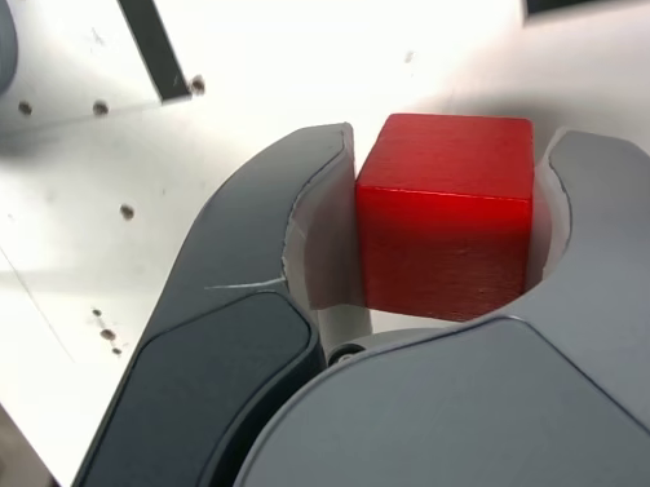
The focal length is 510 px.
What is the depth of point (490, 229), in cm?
11.2
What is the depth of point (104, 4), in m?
0.25
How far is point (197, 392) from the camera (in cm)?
6.3
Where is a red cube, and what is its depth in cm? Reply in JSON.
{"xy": [445, 216], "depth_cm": 11.3}
